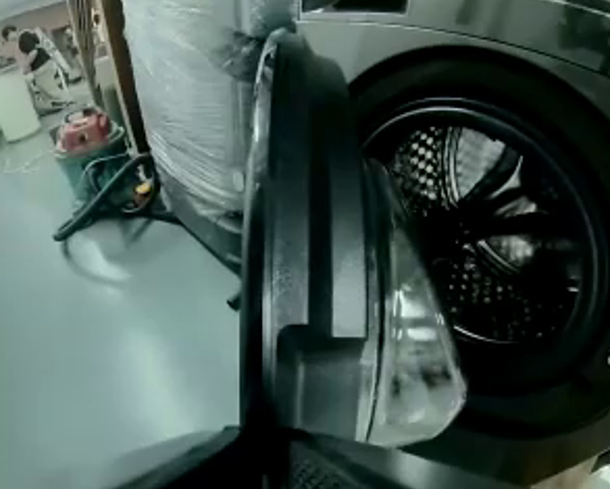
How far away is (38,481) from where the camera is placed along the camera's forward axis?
1.566ft

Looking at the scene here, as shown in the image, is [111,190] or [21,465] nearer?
[21,465]

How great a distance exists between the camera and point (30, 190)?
1537 millimetres

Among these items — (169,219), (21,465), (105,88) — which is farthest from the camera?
(105,88)

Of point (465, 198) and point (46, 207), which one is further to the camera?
point (46, 207)

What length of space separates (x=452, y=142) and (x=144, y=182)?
47.86 inches

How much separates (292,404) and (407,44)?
0.343 m

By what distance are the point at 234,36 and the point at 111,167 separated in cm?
87.6

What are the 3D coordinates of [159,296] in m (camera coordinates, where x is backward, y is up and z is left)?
(-0.949, -0.166, 0.475)

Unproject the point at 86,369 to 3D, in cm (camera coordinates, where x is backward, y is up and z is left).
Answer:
(-73.3, -35.4, 62.7)

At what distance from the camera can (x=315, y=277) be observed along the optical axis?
10.7 centimetres

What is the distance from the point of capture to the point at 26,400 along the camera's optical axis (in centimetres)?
62.9

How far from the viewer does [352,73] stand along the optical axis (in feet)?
1.218

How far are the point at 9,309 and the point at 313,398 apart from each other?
53.48 inches

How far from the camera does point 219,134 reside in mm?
765

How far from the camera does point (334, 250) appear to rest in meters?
0.109

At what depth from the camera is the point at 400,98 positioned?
337mm
